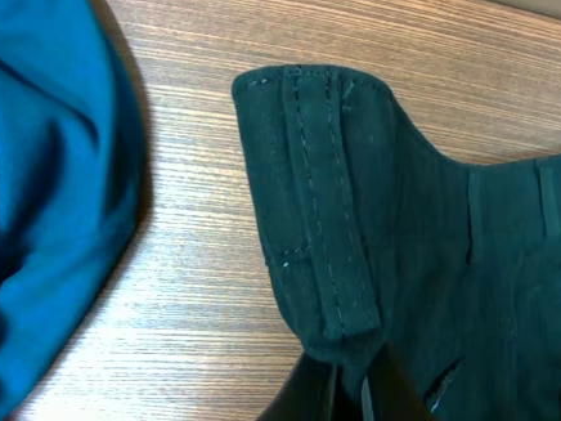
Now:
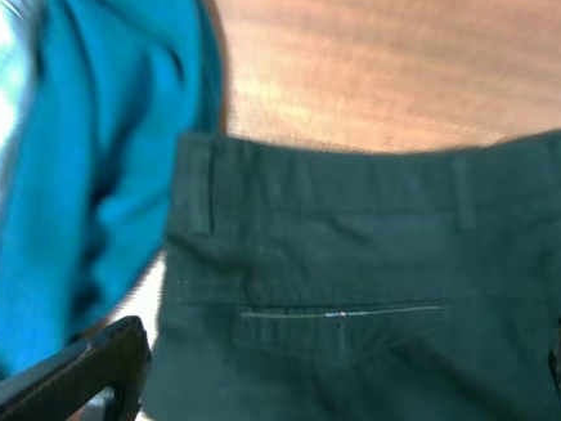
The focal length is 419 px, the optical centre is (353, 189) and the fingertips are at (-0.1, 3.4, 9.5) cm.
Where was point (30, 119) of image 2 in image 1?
out of view
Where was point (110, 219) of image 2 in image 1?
[7, 305]
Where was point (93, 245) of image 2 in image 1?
out of view
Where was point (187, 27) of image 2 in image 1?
[100, 91]
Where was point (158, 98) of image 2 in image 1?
[71, 167]
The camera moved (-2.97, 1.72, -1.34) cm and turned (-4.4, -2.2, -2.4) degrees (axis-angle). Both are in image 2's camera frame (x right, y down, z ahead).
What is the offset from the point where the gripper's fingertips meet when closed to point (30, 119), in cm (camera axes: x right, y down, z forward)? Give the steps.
In image 1: out of view, so can't triangulate
Depth by eye ≈ 21.4 cm
Right of the camera ≈ -16.7 cm
Down from the camera ≈ -3.7 cm
From the fingertips = (right, down, depth) - fingertips = (-16.7, -3.7, 21.4) - (-0.1, 3.4, 9.5) = (-16.6, -7.1, 11.9) cm
Would closing now pinch that exact spot? no
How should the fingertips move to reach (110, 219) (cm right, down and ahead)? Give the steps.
In image 1: (7, 305)
Lens distortion: small
Without the rotation = (7, 305) rotated by (4.4, 2.2, 2.4) degrees = (35, 255)
Shift in x = 35 - 110 = -75 px
Pixels from centre = 35 - 353 = -318 px
Depth = (focal length × move right - pixels from centre × move ahead) / shift = (419 × (-2.97) - (-318) × (-1.34)) / (-75) = (-1244.43 - 426.12) / (-75) = -1670.55 / (-75) = 22.3 cm
Right of the camera ≈ -13.1 cm
Down from the camera ≈ 1.6 cm
From the fingertips = (right, down, depth) - fingertips = (-13.1, 1.6, 22.3) - (-0.1, 3.4, 9.5) = (-13.0, -1.8, 12.8) cm
Would closing now pinch that exact spot? no
